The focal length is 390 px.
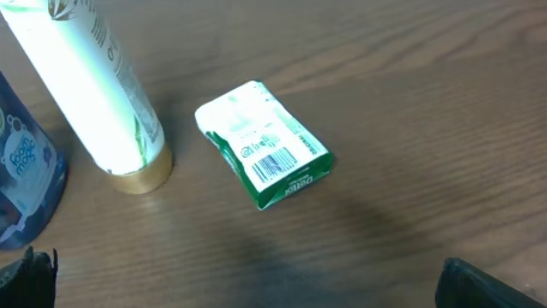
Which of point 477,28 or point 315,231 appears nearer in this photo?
point 315,231

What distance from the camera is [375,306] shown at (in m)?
0.207

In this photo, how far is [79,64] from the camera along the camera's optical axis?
18.1 centimetres

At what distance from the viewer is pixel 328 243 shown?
0.231 m

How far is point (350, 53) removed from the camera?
34.1 cm

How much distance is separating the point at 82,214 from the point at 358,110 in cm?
21.1

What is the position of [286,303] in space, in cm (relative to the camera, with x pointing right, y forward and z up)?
(0.7, 21.1, -8.0)

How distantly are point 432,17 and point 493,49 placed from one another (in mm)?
64

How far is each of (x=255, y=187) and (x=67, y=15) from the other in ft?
0.431

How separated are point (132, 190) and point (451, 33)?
29.5 centimetres

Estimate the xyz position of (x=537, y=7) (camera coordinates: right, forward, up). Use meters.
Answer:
(0.235, 0.360, 0.130)

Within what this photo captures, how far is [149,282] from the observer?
0.223m

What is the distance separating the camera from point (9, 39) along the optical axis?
1.341 feet

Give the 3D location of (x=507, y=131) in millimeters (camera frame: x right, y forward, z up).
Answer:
(157, 273, 15)

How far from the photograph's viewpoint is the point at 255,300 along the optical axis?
0.698ft

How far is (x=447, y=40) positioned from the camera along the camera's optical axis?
1.121ft

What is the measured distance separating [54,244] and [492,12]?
40.3 cm

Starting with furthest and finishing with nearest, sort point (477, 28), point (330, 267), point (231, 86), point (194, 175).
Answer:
point (477, 28) → point (231, 86) → point (194, 175) → point (330, 267)

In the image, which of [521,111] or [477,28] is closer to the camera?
[521,111]

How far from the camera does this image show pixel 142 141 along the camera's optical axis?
23.4cm

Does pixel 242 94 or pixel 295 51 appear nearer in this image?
pixel 242 94

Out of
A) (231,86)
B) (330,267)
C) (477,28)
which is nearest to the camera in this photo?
(330,267)

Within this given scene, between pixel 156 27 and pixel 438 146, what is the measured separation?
0.293 meters
